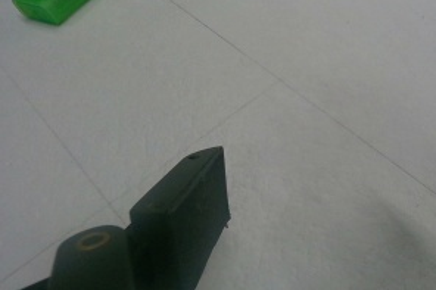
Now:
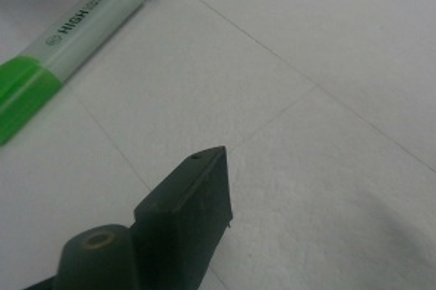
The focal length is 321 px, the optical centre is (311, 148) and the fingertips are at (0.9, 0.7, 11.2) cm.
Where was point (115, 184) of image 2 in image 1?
[62, 185]
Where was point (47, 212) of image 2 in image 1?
out of view
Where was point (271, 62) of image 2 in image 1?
[233, 57]
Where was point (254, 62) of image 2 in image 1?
[215, 57]
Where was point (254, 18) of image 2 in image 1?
[217, 13]
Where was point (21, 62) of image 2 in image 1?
out of view
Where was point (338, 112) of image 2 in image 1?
[300, 107]
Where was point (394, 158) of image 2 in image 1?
[356, 153]
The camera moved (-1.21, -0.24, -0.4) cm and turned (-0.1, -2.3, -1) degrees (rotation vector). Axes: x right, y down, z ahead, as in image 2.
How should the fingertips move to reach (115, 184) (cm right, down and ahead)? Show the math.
In image 1: (62, 185)
Lens distortion: small
With the camera's turn undone = (62, 185) rotated by (0.1, 2.3, 1) degrees = (81, 179)
Shift in x = 81 - 115 = -34 px
Pixels from centre = 81 - 311 = -230 px
Depth = (focal length × move right - pixels from centre × move ahead) / shift = (321 × (-1.21) - (-230) × (-0.4)) / (-34) = (-388.41 - 92) / (-34) = -480.41 / (-34) = 14.1 cm
Right of the camera = (x - centre x) × depth / focal length = (115 - 311) × 14.1 / 321 = -8.6 cm
Down from the camera = (y - centre y) × depth / focal length = (184 - 148) × 14.1 / 321 = 1.6 cm
From the fingertips = (right, down, depth) - fingertips = (-8.6, 1.6, 14.1) - (0.9, 0.7, 11.2) = (-9.5, 0.9, 2.9) cm
If I closed now, would that point be between the fingertips? no
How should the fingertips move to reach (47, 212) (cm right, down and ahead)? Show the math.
In image 1: out of view, so can't triangulate
Depth ≈ 13.0 cm
Right of the camera = (x - centre x) × depth / focal length = (47 - 311) × 13.0 / 321 = -10.7 cm
Down from the camera = (y - centre y) × depth / focal length = (212 - 148) × 13.0 / 321 = 2.6 cm
From the fingertips = (right, down, depth) - fingertips = (-10.7, 2.6, 13.0) - (0.9, 0.7, 11.2) = (-11.6, 1.9, 1.8) cm
If I closed now, would that point be between the fingertips? no
